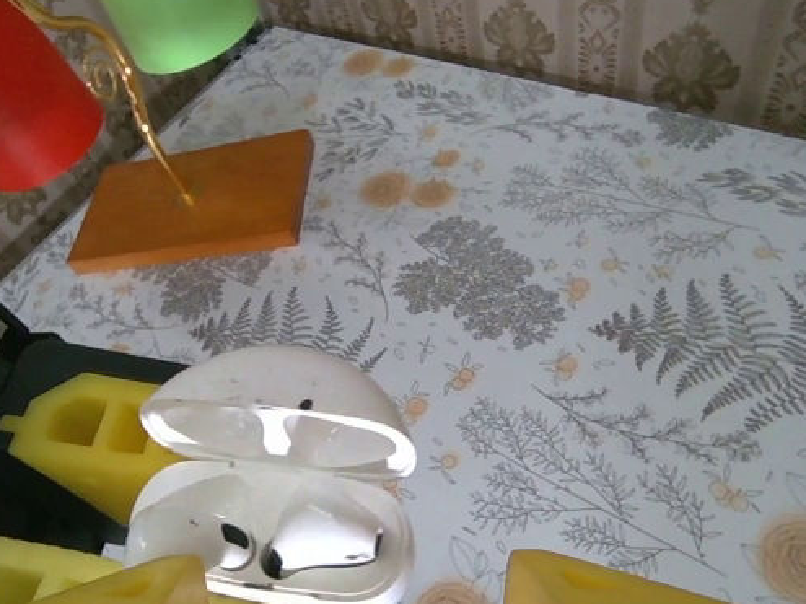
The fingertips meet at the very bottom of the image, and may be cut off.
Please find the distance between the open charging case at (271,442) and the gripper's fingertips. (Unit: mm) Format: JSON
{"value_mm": 27}
